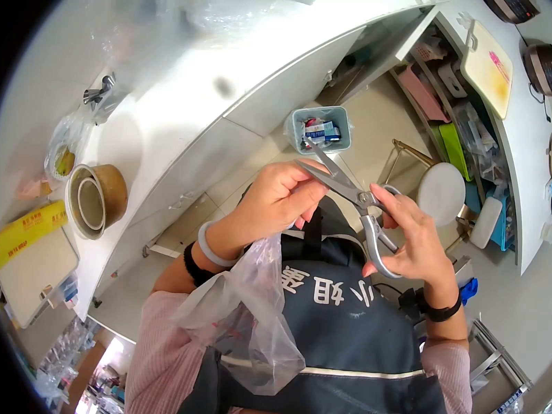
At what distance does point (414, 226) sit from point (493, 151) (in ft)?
3.357

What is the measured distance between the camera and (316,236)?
1.200ft

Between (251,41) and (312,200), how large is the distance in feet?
1.141

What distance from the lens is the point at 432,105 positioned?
32.93 inches

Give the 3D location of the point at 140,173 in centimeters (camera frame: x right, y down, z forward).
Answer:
(-30.7, -7.6, 40.2)

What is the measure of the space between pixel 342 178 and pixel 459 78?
98.9 centimetres

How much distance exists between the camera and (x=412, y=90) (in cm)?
89.1

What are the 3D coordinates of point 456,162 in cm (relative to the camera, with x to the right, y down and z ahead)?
(109.3, -29.3, 93.8)

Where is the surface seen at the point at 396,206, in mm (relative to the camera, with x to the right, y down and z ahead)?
(131, -2, 207)

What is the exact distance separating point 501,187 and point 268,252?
1.188 meters

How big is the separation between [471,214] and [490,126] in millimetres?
589

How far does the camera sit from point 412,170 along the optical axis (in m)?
1.274

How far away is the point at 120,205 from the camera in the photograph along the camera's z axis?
41.8 cm

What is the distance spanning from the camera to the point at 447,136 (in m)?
0.927

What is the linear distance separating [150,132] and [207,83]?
0.520 ft

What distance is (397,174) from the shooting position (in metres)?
1.287

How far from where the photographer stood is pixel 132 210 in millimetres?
433

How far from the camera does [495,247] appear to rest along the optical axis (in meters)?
0.867
